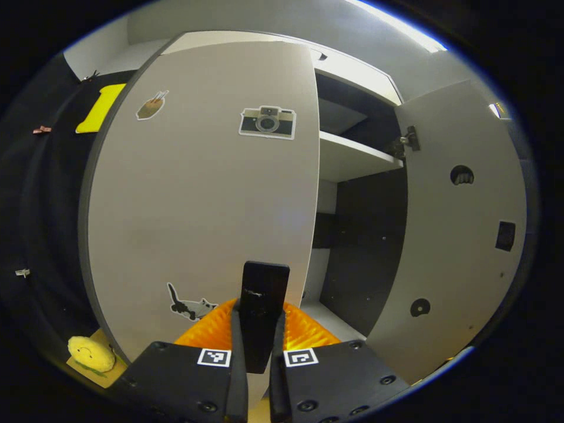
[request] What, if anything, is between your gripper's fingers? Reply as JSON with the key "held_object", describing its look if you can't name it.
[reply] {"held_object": "flat black rectangular object"}
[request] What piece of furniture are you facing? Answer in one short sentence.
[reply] I am facing a cabinet with doors and shelves inside.
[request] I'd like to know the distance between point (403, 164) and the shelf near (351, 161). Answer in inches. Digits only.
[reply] 4.5
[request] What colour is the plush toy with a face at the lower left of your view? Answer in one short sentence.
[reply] The plush toy is yellow.
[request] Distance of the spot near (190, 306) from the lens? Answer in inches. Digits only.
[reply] 6.0
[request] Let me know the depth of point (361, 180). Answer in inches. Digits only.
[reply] 18.1
